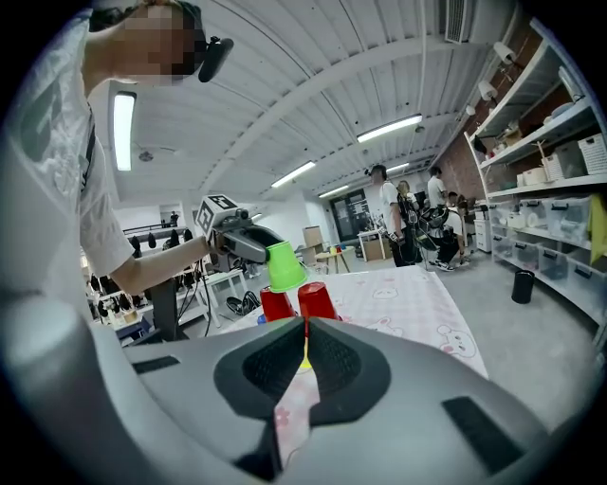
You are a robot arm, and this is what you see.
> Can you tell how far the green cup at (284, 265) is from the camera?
0.8 feet.
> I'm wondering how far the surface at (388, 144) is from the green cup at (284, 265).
Looks like 14.8 feet.
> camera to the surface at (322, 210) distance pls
Somewhere near 17.5 feet.
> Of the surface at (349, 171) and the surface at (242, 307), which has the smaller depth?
The surface at (242, 307) is nearer.
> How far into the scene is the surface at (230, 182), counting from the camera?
Looks like 10.5 feet.
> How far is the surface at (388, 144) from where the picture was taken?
It's roughly 9.9 feet from the lens.
